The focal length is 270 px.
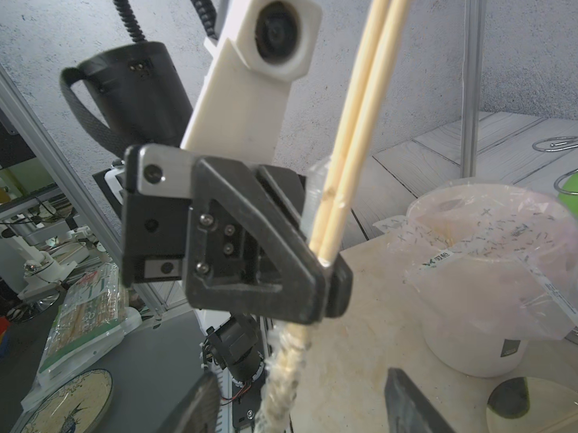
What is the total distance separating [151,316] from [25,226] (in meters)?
0.354

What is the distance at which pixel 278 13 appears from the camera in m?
0.112

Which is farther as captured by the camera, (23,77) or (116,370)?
(116,370)

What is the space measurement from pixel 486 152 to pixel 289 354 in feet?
2.912

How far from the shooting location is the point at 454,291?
318mm

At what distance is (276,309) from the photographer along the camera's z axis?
0.090m

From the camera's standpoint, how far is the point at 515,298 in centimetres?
28.8

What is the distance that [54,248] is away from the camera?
3.295 ft

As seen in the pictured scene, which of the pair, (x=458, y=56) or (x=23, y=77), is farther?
(x=458, y=56)

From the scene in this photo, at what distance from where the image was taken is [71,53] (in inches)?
20.52

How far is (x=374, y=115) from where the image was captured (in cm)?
6.8

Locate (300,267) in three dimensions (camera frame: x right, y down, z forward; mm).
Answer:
(4, 15, 82)

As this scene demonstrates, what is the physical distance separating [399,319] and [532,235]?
30.1cm

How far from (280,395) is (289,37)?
134 millimetres

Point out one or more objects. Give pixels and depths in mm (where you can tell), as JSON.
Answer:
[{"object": "wrapper", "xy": [287, 366], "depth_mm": 93}, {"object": "clear sleeve", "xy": [441, 259]}, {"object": "lined bin", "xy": [464, 353], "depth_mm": 391}]

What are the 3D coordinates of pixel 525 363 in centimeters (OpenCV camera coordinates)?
(37.7, 21.9, 39.7)

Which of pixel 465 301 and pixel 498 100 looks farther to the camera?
pixel 498 100

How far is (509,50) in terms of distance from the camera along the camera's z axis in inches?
24.88
